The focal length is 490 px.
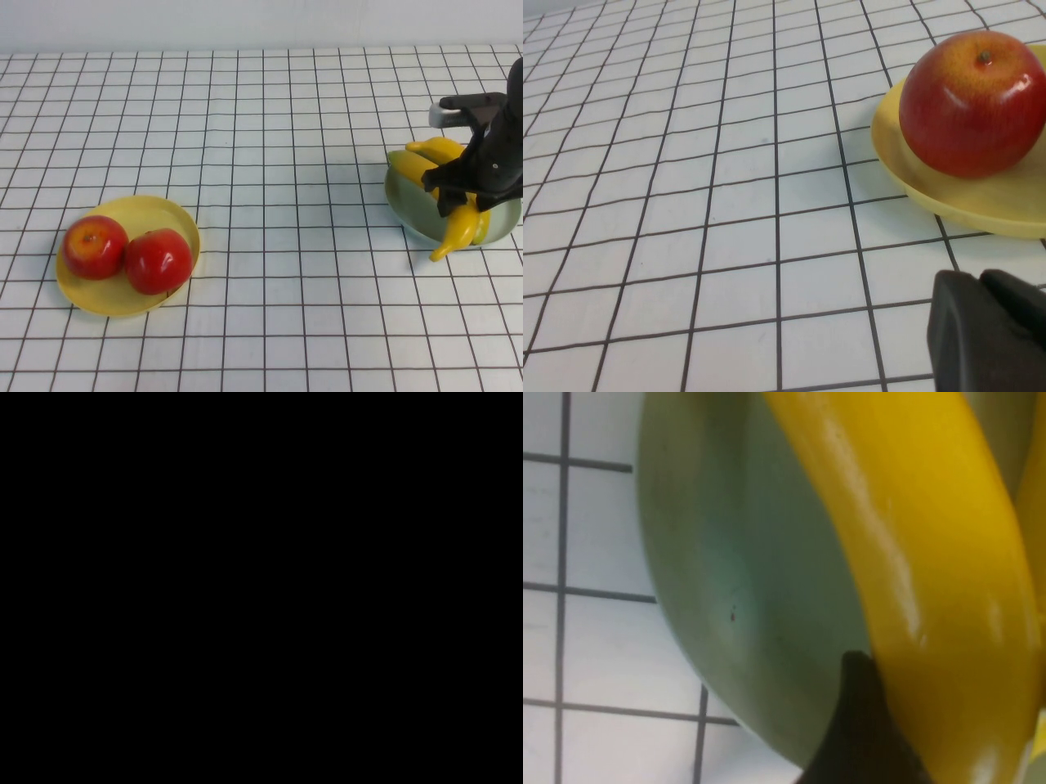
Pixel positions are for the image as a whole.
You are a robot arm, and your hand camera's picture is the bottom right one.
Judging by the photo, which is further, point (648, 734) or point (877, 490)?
point (648, 734)

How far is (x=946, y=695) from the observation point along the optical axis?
92 mm

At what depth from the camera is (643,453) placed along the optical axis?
0.132 meters

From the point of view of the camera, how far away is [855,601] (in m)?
0.155

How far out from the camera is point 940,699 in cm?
9.2

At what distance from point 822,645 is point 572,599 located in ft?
0.263

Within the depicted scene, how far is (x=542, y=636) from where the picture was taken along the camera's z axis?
15.7 centimetres

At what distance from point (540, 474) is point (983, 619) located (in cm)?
13.0

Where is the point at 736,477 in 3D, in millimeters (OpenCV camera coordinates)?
(-12, -35, 147)

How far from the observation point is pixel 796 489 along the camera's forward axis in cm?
14.8

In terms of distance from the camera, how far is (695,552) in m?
0.147

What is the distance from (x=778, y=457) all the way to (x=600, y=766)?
117 mm

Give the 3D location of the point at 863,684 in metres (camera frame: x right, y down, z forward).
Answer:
(0.017, 0.018, 0.097)

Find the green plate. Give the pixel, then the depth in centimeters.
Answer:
(752, 572), 15.2 centimeters

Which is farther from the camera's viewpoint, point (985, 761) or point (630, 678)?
point (630, 678)

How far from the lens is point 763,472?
0.147 metres

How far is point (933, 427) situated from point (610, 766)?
14.4cm

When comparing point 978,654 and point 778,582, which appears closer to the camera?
point 978,654
